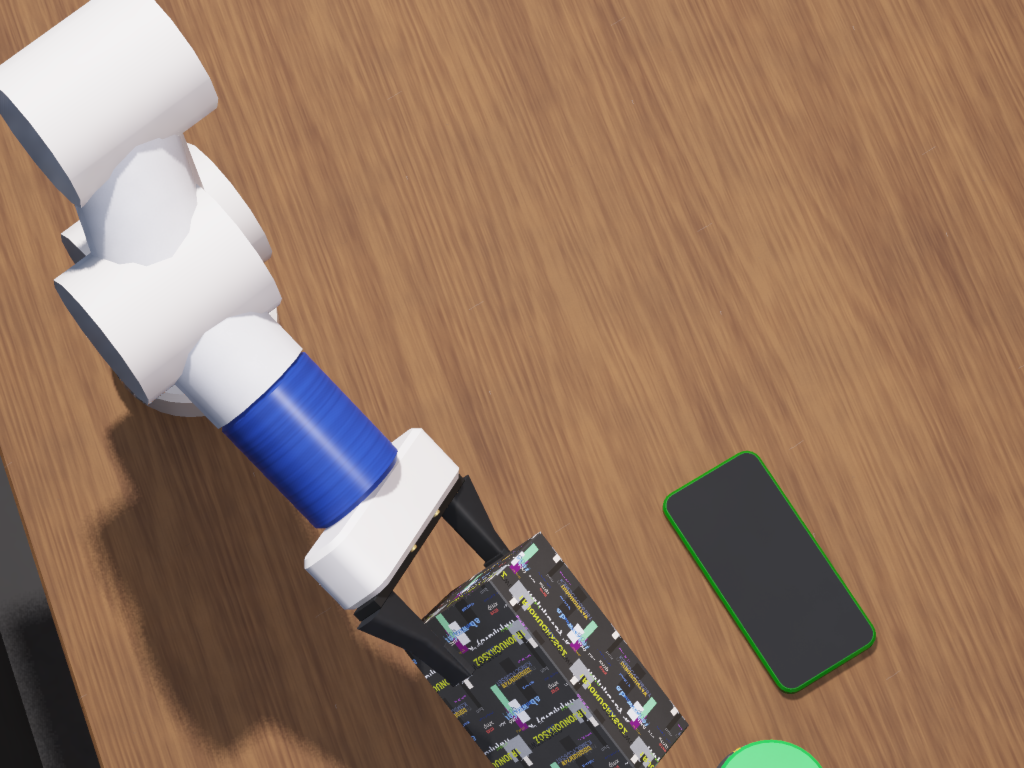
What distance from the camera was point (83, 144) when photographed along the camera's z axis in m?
1.361

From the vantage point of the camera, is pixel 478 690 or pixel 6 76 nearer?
pixel 6 76

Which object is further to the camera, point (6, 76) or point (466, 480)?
point (466, 480)

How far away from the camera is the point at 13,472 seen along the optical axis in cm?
166.5

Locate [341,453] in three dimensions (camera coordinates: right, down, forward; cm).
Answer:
(-9.0, 3.7, 143.0)

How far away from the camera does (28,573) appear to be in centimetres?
239.6

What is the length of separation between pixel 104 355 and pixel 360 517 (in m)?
0.165

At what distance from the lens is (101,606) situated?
1.638m

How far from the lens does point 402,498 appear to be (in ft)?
4.774

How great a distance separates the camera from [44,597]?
7.839 feet

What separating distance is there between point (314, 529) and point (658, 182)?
0.313 metres

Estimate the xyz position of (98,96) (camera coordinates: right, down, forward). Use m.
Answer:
(-0.207, -0.144, 1.360)

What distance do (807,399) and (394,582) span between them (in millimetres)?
363

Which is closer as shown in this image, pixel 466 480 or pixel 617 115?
pixel 466 480

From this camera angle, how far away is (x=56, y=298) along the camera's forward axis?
5.586 feet

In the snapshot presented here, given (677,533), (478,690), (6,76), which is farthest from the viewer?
(677,533)

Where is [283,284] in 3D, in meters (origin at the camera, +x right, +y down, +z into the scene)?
(-0.143, -0.062, 1.706)

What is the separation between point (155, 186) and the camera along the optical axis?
54.74 inches

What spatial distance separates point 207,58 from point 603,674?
53.0 cm

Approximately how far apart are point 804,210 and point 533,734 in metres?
0.432

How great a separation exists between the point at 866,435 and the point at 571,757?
0.332m

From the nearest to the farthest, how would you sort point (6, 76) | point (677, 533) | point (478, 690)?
point (6, 76)
point (478, 690)
point (677, 533)

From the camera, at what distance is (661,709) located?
1483mm
